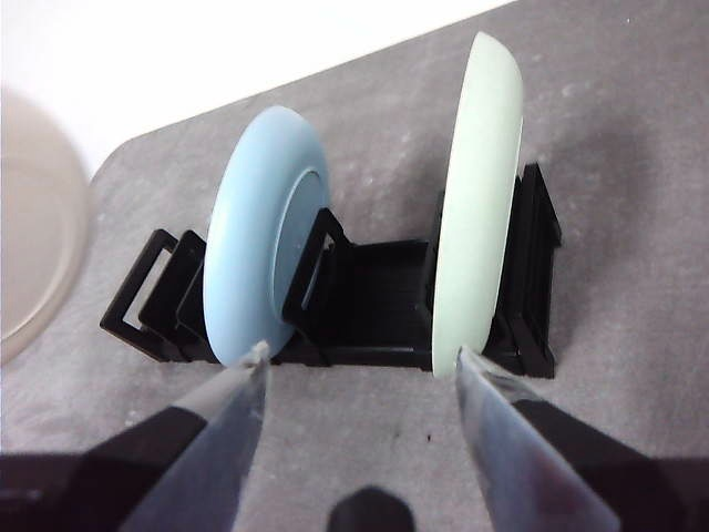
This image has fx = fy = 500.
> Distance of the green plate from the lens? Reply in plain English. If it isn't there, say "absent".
Approximately 8.5 inches.
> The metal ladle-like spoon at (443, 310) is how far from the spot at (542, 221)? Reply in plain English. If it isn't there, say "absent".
absent
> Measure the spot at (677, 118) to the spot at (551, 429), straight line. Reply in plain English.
Roughly 15.6 inches in a straight line.
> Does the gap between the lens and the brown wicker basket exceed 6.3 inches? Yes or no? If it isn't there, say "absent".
absent
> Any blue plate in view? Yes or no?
yes
